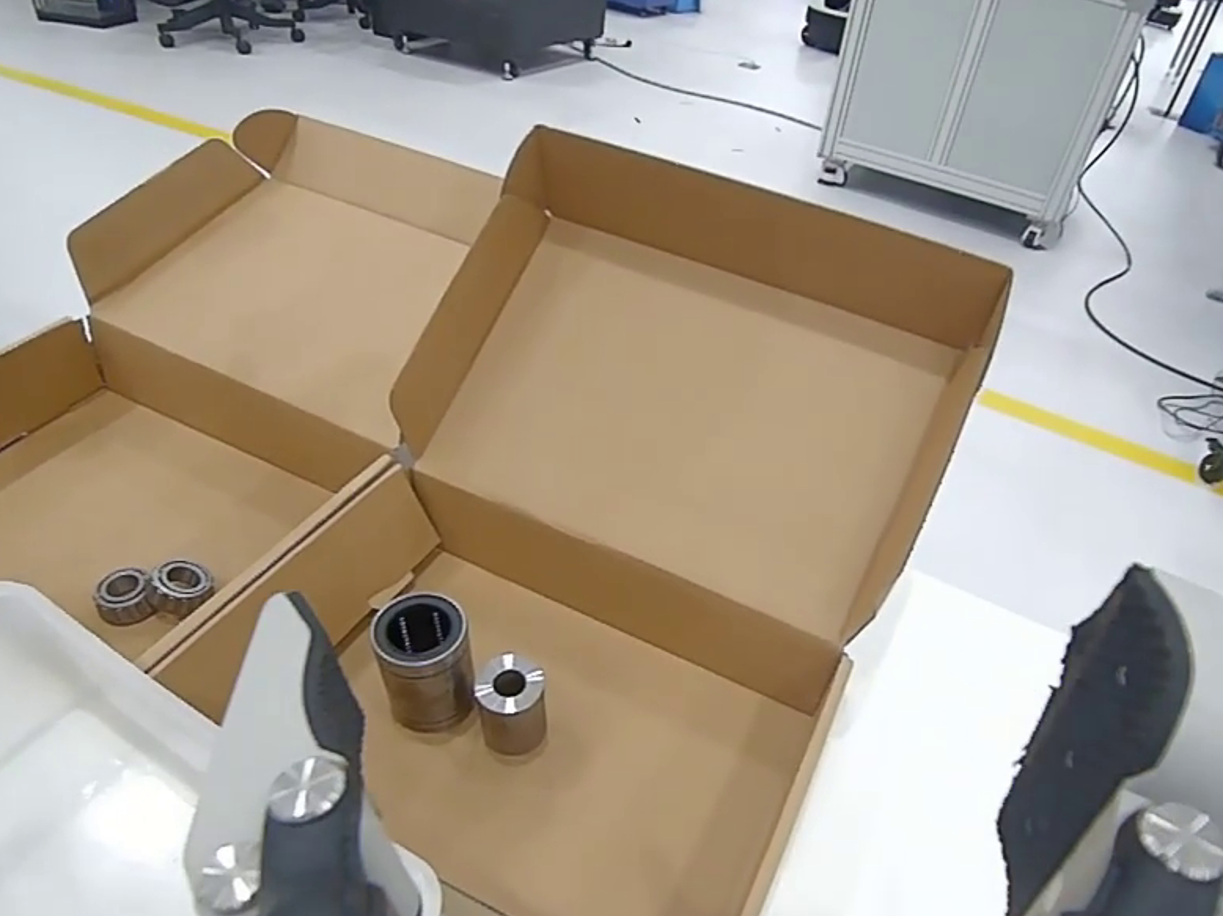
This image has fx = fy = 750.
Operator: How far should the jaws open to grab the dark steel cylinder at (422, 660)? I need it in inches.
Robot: 1.8 in
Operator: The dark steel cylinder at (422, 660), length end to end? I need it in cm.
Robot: 8.3 cm
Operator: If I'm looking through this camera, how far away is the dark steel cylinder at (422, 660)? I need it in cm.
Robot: 39.5 cm
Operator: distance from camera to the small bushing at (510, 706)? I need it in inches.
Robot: 16.1 in
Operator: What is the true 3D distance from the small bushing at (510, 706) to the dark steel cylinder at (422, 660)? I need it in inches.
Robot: 2.1 in
